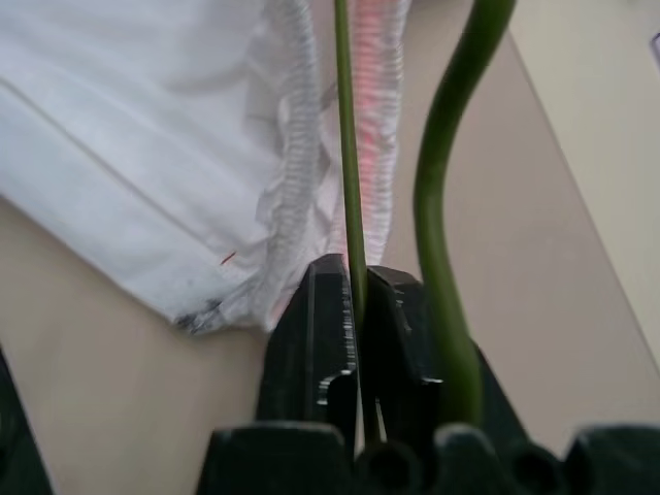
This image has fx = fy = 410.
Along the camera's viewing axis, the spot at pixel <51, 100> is 7.1 in out.
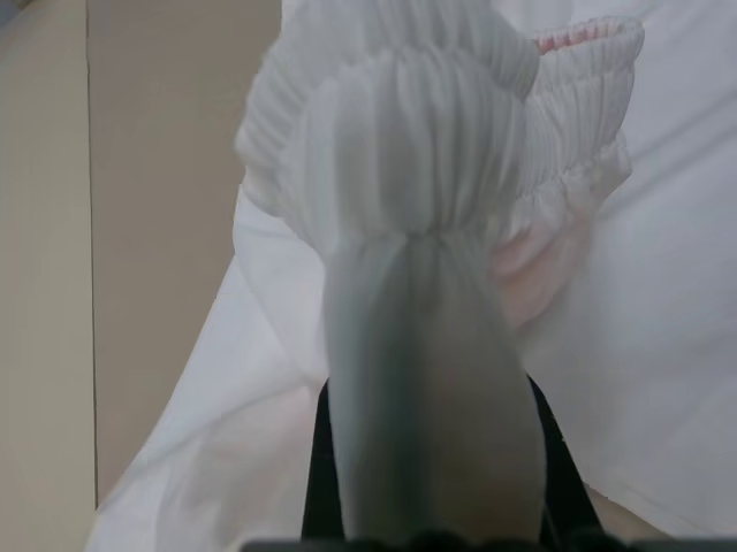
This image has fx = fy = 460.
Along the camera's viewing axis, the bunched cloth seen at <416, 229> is 3.2 in out.
